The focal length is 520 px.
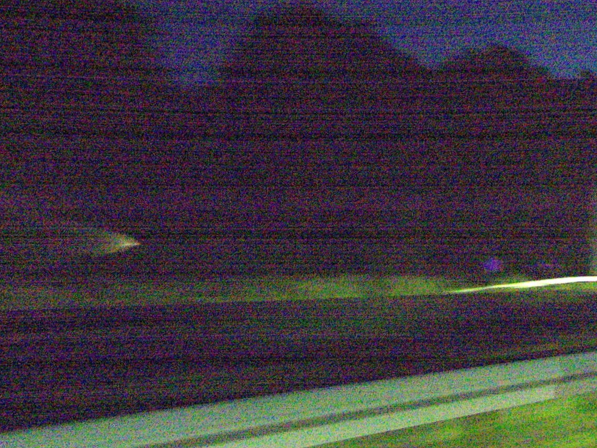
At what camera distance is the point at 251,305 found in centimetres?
1851

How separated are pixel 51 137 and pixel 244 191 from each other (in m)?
9.17

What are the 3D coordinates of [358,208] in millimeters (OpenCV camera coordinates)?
(3725, -901, 31672)

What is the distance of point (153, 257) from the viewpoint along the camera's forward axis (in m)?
25.1

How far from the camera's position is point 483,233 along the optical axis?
1376 inches

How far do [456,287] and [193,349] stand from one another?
25217 millimetres

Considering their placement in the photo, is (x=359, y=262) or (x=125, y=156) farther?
(x=359, y=262)

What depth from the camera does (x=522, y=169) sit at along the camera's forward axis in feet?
118

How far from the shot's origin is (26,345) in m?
4.63

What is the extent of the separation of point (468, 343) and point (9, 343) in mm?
4464

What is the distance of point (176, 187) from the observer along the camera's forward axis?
87.9 ft

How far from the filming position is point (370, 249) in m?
31.1

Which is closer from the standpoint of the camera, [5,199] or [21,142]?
[5,199]

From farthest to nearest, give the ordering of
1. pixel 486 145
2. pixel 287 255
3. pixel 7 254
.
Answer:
1. pixel 486 145
2. pixel 287 255
3. pixel 7 254

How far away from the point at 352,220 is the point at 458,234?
7568 mm

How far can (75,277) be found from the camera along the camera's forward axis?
22839 mm

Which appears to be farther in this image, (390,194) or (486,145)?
(486,145)

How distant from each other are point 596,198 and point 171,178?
30816 millimetres

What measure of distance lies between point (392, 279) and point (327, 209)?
643 centimetres

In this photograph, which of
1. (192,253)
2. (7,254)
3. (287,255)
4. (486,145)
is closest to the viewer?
(7,254)

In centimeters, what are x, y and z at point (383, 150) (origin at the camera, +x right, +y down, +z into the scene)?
(608, -499, 3650)

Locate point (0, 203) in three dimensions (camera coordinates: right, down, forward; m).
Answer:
(-12.45, -0.79, 22.91)

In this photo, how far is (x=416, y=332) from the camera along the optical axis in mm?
4842
